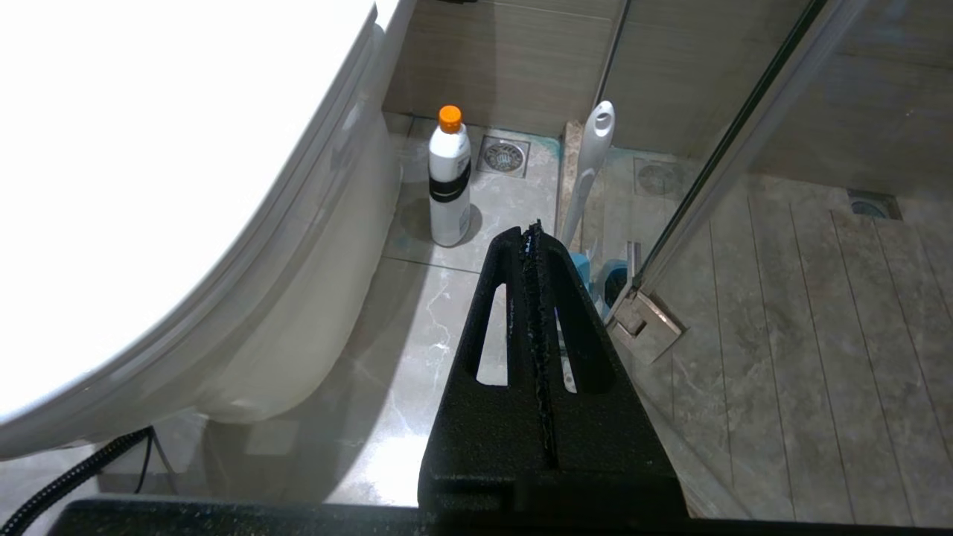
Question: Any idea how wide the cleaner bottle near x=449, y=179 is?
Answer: Looks like 2.5 inches.

